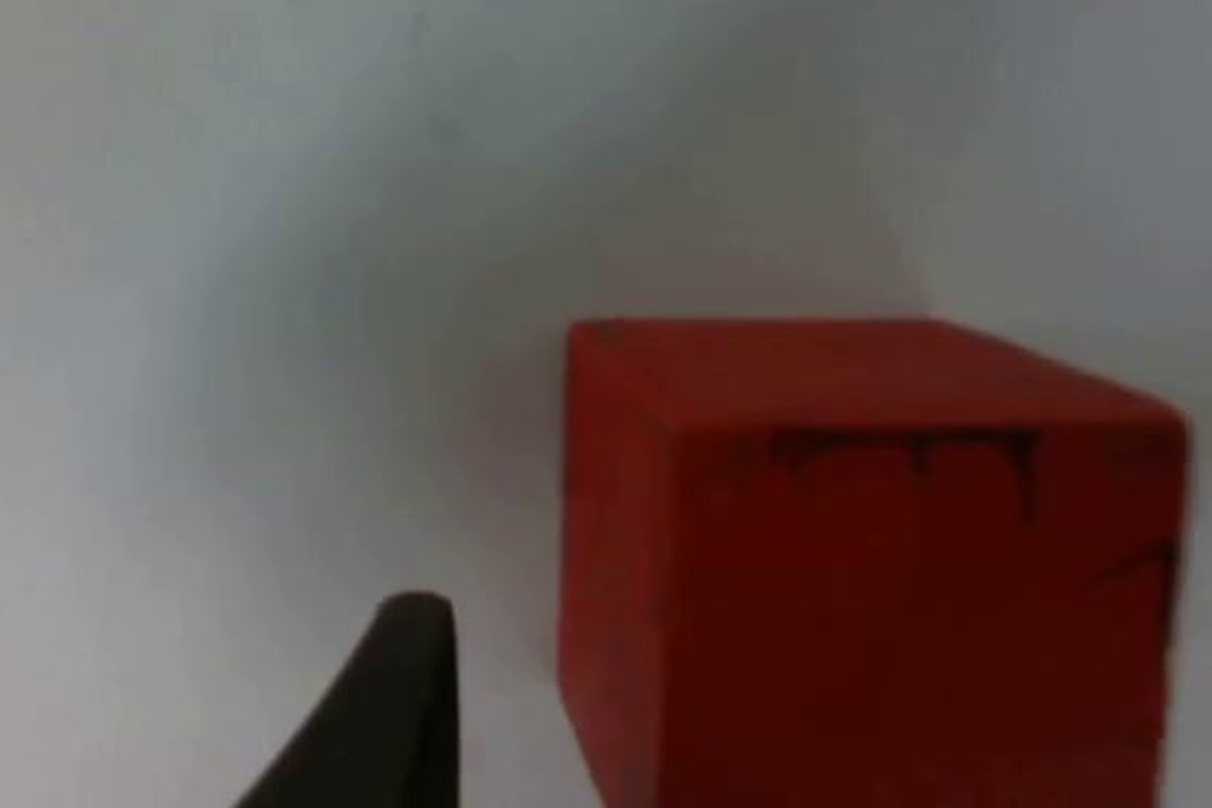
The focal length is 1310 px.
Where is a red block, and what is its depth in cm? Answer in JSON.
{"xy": [873, 549], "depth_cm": 11.0}
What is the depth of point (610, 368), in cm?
13.1
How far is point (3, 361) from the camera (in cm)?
14.5
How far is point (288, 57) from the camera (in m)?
0.145
